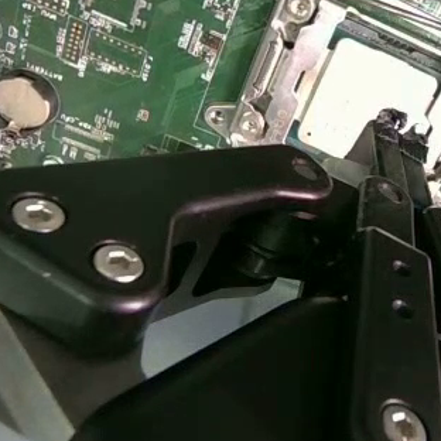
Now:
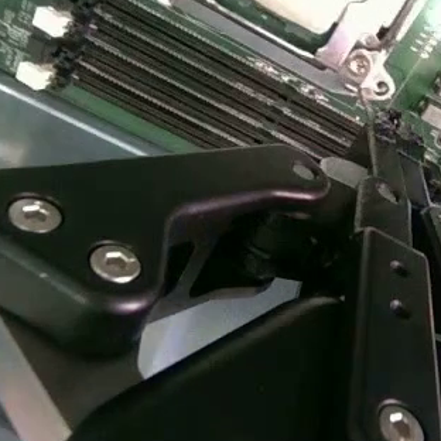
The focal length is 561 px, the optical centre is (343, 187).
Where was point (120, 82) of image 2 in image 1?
hidden
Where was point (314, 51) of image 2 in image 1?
hidden
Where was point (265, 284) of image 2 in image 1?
on the gripper
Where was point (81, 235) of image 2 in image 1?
on the gripper
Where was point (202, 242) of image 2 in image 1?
on the gripper
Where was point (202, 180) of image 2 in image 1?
on the gripper
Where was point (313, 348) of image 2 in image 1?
on the gripper
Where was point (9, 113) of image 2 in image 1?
hidden
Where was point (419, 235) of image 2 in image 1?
on the gripper
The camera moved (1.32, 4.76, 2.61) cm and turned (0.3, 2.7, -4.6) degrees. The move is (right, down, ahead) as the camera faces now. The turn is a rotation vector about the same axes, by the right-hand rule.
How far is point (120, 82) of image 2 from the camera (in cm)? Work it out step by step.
Match in image 1: hidden, so can't triangulate
Depth ≈ 20.1 cm
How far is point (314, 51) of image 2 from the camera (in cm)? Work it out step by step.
Match in image 1: hidden, so can't triangulate
Depth ≈ 19.3 cm
